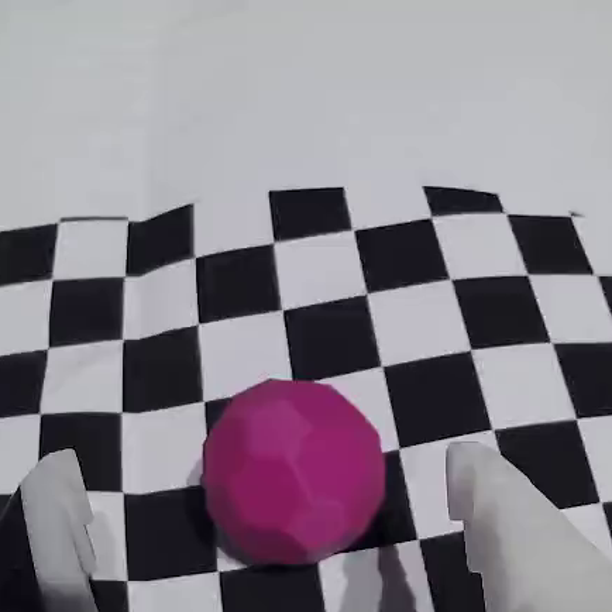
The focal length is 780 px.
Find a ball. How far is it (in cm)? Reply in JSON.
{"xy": [292, 454], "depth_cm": 12.5}
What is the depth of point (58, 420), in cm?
16.1
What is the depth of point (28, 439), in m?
0.158
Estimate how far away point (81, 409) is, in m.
0.164
